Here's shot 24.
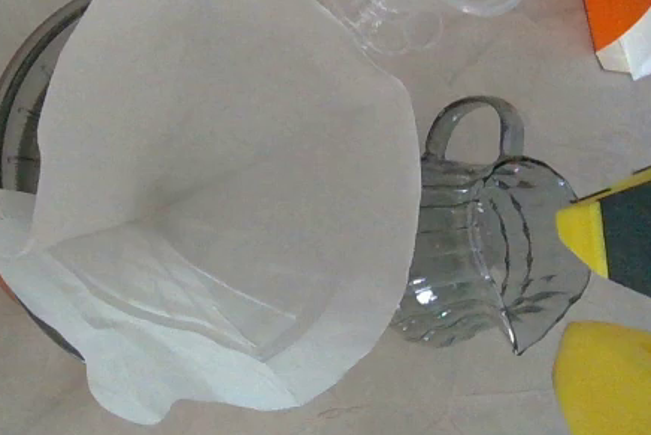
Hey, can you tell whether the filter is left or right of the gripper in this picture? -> Left
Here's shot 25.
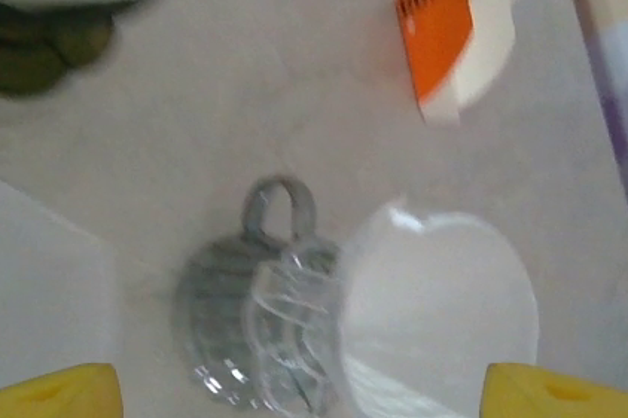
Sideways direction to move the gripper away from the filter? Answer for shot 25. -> Left
